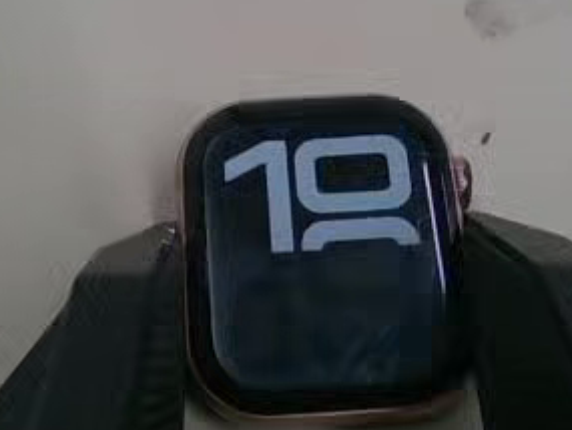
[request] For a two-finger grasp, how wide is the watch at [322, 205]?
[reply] ~3.3 cm.
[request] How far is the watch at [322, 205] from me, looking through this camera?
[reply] ~9.6 cm.
